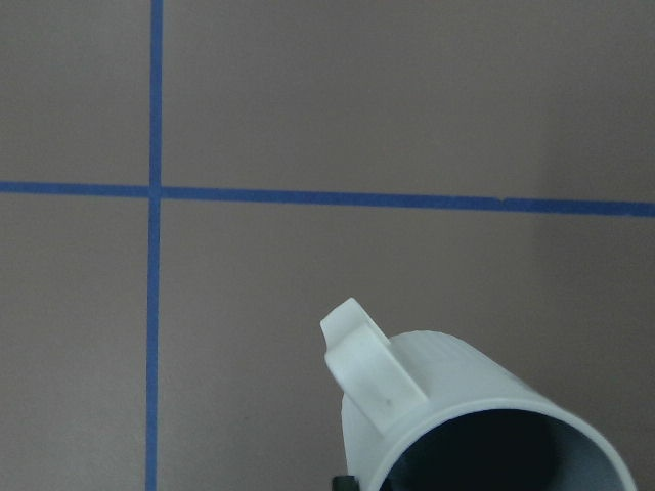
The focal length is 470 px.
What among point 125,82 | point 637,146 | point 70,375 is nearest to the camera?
point 637,146

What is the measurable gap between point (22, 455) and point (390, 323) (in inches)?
13.06

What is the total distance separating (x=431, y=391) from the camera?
0.157 m

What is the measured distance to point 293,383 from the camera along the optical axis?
0.362 meters

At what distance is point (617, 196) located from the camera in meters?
0.320

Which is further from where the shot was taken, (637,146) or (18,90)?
(18,90)

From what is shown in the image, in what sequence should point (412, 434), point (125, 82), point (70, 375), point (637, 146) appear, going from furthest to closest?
point (70, 375) > point (125, 82) > point (637, 146) > point (412, 434)

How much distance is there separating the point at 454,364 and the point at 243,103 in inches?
9.74

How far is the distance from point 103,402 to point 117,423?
0.067 ft

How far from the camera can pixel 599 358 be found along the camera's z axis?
0.333m

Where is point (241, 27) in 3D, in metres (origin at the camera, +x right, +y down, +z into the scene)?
(-0.061, -0.156, 0.337)

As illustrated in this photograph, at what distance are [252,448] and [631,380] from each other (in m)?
0.283

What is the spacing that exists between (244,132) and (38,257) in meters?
0.195

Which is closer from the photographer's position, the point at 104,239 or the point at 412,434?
the point at 412,434

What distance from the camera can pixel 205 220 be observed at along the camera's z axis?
1.168 feet

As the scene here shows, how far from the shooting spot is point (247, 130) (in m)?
0.345

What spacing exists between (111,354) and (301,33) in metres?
0.285

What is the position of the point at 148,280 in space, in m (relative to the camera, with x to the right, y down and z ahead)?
(-0.138, 0.026, 0.368)

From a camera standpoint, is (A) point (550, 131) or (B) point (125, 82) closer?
(A) point (550, 131)

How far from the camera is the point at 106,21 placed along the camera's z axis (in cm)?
34.8

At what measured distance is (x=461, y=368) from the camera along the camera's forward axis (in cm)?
17.2

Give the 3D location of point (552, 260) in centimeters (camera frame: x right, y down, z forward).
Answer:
(15.6, 0.9, 32.9)

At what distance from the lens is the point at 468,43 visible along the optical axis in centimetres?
32.0
